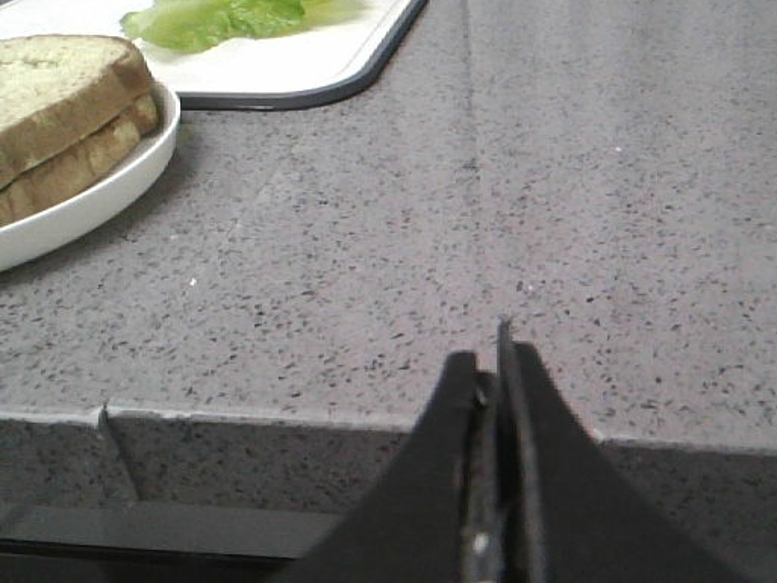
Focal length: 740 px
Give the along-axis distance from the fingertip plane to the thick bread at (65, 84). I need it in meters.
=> roughly 0.206 metres
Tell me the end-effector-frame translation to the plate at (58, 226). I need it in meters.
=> left: 0.154 metres, down: 0.031 metres, forward: 0.148 metres
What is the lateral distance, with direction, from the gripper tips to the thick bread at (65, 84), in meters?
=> left: 0.174 metres
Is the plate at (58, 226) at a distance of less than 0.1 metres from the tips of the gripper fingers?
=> no
